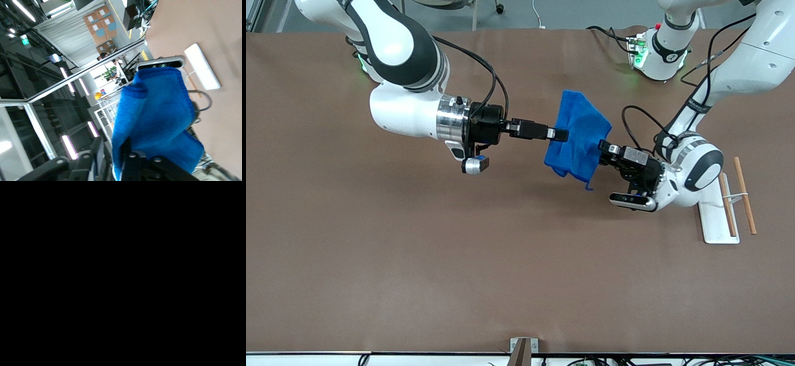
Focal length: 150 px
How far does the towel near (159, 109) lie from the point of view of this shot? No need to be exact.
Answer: 6 inches
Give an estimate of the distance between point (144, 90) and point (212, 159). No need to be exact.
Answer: 54 inches
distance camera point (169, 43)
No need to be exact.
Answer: 37 inches
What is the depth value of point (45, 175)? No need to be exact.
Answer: 4 inches
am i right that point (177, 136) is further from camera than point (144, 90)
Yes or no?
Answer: yes
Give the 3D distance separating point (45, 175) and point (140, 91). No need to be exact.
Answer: 4 inches
